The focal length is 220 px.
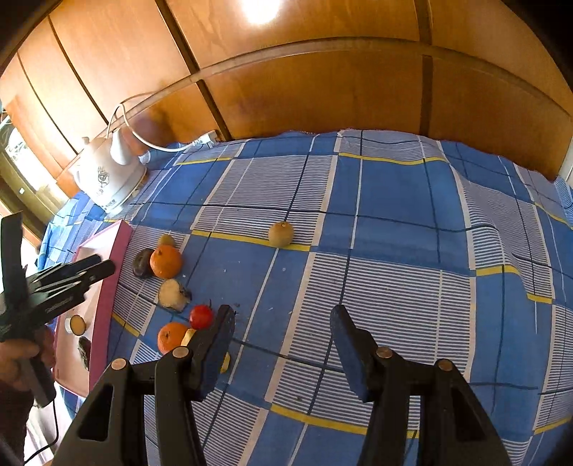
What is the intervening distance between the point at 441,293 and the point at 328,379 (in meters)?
0.129

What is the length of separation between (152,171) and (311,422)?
56.6 centimetres

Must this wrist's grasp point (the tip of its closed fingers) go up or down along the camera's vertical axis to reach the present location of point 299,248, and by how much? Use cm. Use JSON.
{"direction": "up", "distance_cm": 3.9}

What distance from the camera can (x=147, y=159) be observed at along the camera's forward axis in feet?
1.652

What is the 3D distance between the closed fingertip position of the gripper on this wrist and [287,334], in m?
0.068

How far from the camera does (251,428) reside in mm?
143

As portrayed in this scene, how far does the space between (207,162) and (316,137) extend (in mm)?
205

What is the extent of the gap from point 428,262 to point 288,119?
33.0 centimetres

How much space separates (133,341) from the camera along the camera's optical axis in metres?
0.215

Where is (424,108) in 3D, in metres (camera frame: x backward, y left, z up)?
(-0.242, -0.229, 0.228)

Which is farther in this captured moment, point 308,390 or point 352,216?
point 352,216

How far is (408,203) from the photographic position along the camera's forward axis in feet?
0.721

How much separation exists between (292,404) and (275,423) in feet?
0.079

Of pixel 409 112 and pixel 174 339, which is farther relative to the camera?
pixel 409 112

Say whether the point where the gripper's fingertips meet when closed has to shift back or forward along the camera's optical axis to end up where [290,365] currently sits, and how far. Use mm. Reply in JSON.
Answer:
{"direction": "forward", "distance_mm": 40}

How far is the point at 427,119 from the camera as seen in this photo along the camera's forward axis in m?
0.256

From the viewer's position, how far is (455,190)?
191 millimetres

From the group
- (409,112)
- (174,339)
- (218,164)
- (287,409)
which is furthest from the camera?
(218,164)

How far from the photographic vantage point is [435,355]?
137 millimetres

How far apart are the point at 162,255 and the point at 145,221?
14.6 cm

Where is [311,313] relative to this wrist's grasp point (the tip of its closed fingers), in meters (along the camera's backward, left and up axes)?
(-0.062, -0.025, -0.019)

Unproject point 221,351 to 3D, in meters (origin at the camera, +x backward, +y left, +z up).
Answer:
(-0.092, 0.028, -0.046)

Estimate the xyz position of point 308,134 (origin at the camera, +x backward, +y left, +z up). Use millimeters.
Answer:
(-340, -46, 200)

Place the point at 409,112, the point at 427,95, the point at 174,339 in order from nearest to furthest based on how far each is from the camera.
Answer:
1. the point at 174,339
2. the point at 427,95
3. the point at 409,112

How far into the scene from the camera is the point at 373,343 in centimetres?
7.9

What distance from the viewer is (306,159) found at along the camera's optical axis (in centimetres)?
30.0

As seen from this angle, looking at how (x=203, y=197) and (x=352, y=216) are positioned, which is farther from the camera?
(x=203, y=197)
